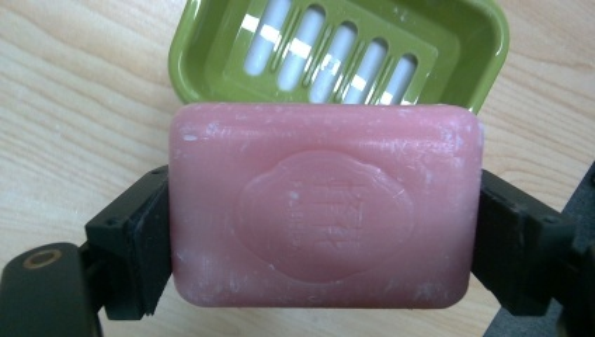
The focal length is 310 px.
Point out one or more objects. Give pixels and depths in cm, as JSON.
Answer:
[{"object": "green slotted soap dish", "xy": [212, 63], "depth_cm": 13.1}]

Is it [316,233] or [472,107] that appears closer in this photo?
[316,233]

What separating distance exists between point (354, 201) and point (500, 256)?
0.121ft

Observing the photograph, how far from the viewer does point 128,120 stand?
0.153m

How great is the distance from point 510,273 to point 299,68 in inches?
4.42

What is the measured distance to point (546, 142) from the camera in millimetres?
178

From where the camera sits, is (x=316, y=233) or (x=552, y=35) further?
(x=552, y=35)

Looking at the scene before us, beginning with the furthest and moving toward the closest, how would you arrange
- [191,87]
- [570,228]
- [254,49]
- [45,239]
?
[45,239], [254,49], [191,87], [570,228]

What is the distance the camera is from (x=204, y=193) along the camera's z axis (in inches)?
2.67

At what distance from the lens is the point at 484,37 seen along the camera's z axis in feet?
0.428

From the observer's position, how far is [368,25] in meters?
0.141

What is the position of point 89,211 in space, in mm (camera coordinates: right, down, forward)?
(-111, 23, 162)

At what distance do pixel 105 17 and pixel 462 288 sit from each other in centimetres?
17.7

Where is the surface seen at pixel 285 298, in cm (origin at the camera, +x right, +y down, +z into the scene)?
(-0.3, 3.1, 7.2)

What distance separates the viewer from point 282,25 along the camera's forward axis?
0.454ft

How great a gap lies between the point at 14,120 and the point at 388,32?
0.610ft

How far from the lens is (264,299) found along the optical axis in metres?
0.073

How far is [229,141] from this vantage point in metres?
0.065
